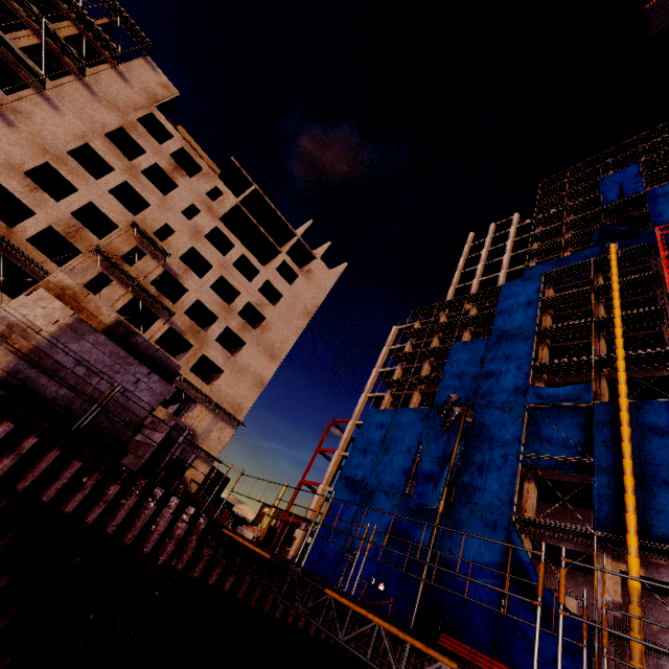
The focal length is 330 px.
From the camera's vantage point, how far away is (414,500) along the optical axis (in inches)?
969

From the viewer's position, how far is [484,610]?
58.7 feet

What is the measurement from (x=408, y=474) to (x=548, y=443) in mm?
10425

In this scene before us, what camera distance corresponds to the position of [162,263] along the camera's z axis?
32531 millimetres

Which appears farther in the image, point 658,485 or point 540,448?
point 540,448

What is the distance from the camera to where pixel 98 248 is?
27688mm

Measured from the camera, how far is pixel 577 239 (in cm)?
4112

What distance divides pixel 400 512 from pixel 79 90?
4589 centimetres

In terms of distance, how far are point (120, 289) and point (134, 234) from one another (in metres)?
5.55

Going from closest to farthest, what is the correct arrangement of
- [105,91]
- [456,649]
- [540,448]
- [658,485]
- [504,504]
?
[456,649] < [658,485] < [504,504] < [540,448] < [105,91]

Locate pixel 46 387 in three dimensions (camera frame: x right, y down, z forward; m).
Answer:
(-6.73, 1.23, 7.81)

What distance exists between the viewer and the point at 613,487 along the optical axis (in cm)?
1802

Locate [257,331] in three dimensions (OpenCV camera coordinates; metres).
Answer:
(-8.73, -0.30, 38.00)

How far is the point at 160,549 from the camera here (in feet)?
27.0

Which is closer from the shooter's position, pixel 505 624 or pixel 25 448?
pixel 25 448

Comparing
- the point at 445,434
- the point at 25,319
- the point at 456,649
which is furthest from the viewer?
the point at 445,434

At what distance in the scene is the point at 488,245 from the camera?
56.2 metres

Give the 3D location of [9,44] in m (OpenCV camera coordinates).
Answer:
(-25.83, -23.09, 26.62)

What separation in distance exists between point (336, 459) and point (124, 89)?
43.7m

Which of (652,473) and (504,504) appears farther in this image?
(504,504)

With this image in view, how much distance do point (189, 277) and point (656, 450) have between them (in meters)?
37.8

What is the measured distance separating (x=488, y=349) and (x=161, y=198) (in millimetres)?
35228

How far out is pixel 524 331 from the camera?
97.5 feet
